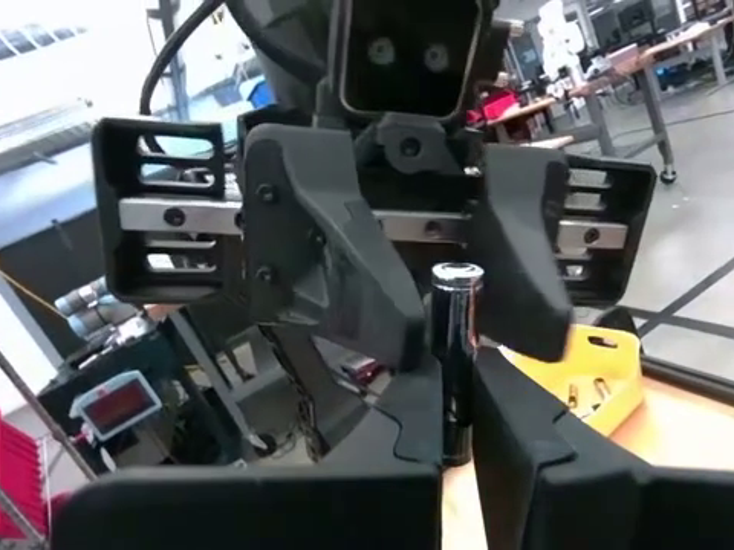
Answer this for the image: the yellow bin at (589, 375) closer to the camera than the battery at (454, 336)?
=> No
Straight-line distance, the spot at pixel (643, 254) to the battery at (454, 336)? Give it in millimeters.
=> Estimated: 3197 mm.
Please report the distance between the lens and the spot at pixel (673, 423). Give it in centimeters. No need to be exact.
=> It's 52 cm away.
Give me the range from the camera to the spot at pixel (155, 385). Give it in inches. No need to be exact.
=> Maybe 103 in.
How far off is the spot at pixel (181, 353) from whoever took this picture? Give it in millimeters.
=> About 2702 mm.
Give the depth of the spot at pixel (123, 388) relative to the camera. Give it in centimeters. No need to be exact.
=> Close to 246 cm.
